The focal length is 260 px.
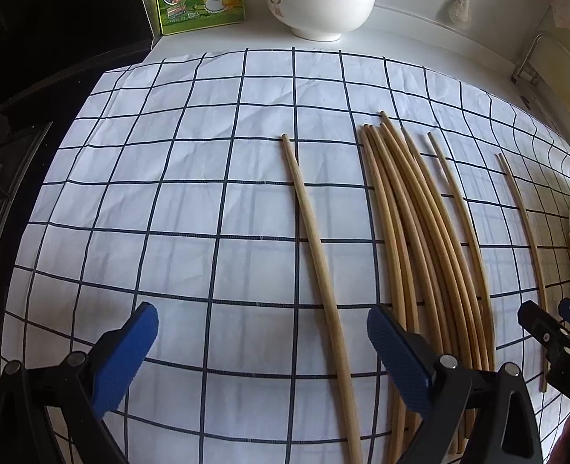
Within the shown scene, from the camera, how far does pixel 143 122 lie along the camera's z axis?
0.630ft

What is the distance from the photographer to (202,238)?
0.153 metres

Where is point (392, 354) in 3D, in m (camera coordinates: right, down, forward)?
(0.043, 0.047, 0.088)

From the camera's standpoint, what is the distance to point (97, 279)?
0.136 metres

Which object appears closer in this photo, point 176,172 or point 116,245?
point 116,245

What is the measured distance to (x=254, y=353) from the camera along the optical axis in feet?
0.419

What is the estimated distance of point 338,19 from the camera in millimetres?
218

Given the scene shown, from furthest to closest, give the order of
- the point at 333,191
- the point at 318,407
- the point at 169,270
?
the point at 333,191, the point at 169,270, the point at 318,407

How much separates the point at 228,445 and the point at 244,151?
0.190 meters

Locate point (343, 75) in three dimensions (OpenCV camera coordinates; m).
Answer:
(0.059, -0.150, 0.215)

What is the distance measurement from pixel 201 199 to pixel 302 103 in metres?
0.119

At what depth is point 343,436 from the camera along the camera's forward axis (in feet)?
0.358

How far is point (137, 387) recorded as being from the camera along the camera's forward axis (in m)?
0.113

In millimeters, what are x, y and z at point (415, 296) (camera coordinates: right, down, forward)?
(79, 38, 140)

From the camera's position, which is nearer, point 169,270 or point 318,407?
point 318,407

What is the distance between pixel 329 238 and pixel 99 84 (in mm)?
292

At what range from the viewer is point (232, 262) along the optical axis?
5.81 inches

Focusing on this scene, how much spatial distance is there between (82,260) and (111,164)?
8.2 centimetres

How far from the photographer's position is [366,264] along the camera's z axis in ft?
0.492

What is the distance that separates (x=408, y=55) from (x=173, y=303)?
40.2cm

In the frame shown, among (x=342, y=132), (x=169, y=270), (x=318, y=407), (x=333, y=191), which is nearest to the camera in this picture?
(x=318, y=407)

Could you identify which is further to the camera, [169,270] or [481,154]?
[481,154]

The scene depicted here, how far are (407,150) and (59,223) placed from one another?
0.278 m
